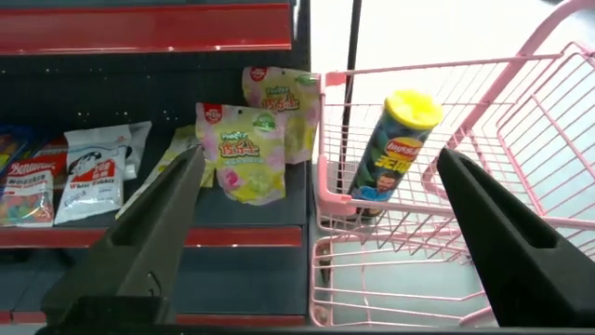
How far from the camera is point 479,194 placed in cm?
9.3

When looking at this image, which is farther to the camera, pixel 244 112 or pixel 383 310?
pixel 383 310

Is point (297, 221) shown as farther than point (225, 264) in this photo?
No

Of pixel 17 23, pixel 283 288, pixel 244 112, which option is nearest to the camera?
pixel 17 23

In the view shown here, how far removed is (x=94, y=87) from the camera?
699mm

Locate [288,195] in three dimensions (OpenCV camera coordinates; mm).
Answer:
(-11, 60, 634)

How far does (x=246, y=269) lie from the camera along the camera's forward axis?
93.1 centimetres

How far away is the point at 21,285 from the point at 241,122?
0.94 metres

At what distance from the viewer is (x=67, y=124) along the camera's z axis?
2.554ft

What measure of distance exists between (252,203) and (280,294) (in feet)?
1.30

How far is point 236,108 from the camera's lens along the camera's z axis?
53.2 cm

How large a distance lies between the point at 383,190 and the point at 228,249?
2.215 ft

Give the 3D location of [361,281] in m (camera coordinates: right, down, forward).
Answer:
(0.226, 0.384, 1.023)

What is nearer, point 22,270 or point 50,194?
point 50,194

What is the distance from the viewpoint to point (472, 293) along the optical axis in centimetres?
100.3

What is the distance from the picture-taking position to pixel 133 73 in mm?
668

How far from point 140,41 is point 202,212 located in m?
0.39

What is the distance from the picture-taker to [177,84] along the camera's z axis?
2.256 feet

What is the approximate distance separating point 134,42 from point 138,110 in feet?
1.64

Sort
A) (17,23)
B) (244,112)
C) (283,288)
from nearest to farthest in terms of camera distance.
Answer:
(17,23)
(244,112)
(283,288)

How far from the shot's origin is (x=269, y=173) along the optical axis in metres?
0.57

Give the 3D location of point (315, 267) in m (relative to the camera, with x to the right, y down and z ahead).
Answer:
(0.067, 0.308, 0.936)

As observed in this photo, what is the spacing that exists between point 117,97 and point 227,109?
35.3 cm
